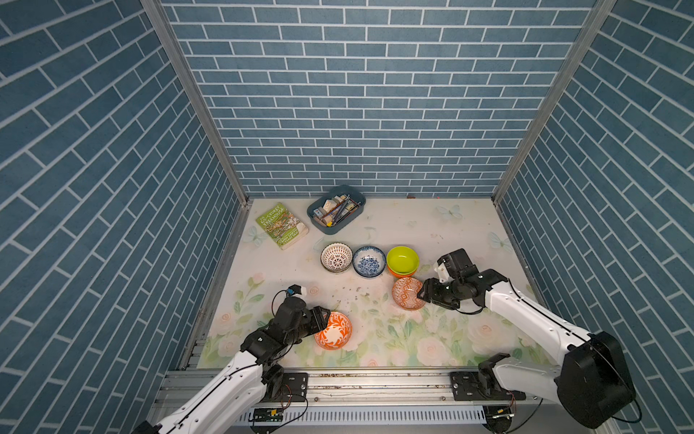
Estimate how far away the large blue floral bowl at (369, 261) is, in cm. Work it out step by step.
Actual size ≈ 12.4 cm
Edges: (352, 261), (386, 261)
Apparent size = 386 - 352 = 34 px
Focal length ≈ 270 px
Distance from the camera = focal length × actual size / apparent size = 270 × 12.4 / 34 = 98.5 cm
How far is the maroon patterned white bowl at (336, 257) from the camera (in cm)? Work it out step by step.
Actual size ≈ 11.9 cm
Edges: (320, 257), (352, 257)
Apparent size = 352 - 320 = 32 px
Distance from the camera = focal length × actual size / apparent size = 270 × 11.9 / 32 = 100.4 cm
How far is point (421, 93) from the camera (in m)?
0.902
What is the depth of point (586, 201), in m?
0.781
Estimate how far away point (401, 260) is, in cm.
97.6
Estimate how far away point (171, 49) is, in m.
0.774
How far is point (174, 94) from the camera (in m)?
0.821
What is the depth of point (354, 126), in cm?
99.1
